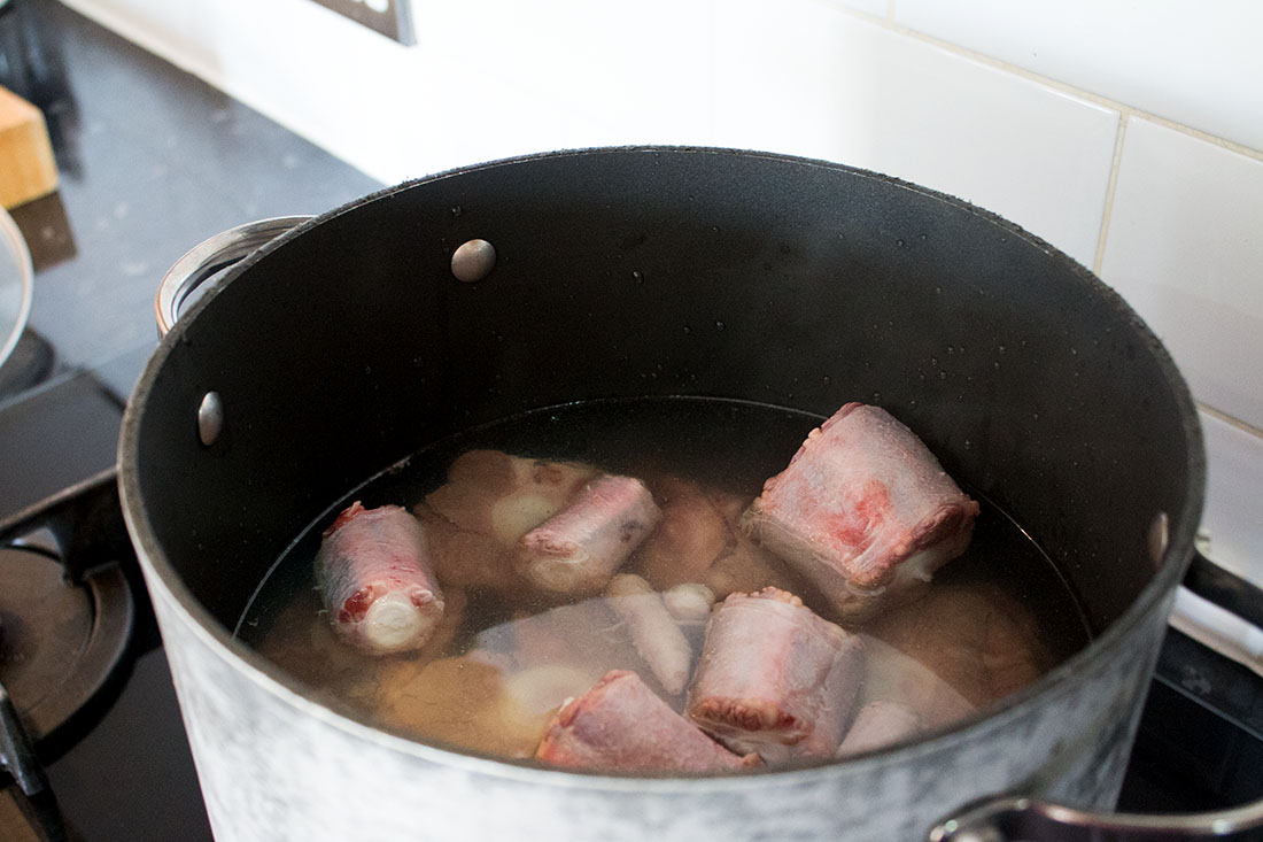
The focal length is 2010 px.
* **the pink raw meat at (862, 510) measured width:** 5.8 cm
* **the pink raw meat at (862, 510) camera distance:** 55.4 cm
